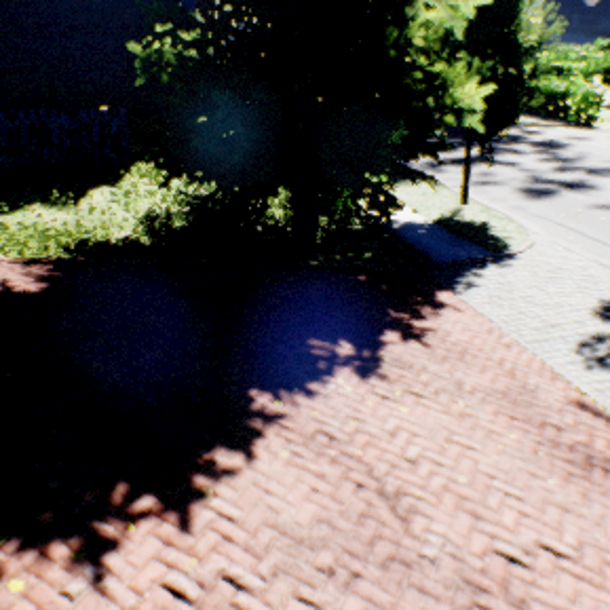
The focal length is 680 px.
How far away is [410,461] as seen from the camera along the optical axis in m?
6.81

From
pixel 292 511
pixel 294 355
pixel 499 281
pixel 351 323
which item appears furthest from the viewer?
pixel 499 281

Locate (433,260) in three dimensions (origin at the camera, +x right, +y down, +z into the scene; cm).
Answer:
(241, -92, 1301)

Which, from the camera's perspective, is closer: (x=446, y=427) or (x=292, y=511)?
(x=292, y=511)

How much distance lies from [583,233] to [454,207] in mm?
2973

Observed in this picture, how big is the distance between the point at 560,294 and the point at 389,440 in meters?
5.86

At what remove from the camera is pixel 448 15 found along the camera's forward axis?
10.7 metres

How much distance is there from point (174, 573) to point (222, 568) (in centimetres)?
35

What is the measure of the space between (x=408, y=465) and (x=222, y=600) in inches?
97.6

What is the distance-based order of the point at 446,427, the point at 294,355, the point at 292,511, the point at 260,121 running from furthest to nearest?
the point at 260,121 > the point at 294,355 > the point at 446,427 > the point at 292,511

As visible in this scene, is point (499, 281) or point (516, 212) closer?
point (499, 281)

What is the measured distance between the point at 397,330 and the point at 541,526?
4.03 m

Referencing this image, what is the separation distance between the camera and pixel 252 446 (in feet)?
21.7

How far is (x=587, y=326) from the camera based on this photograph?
10493 mm

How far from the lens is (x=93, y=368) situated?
7552mm

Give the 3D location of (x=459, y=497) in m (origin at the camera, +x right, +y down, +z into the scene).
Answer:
(1.36, 1.67, 6.39)

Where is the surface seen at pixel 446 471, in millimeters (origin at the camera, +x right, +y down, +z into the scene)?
(1317, 1533, 6733)

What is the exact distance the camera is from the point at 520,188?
62.8 feet

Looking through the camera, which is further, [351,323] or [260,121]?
[260,121]

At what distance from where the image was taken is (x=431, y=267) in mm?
12690

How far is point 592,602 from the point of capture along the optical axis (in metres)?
5.44

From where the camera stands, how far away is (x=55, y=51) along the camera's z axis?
1556 centimetres

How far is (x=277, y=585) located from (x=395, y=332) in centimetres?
518
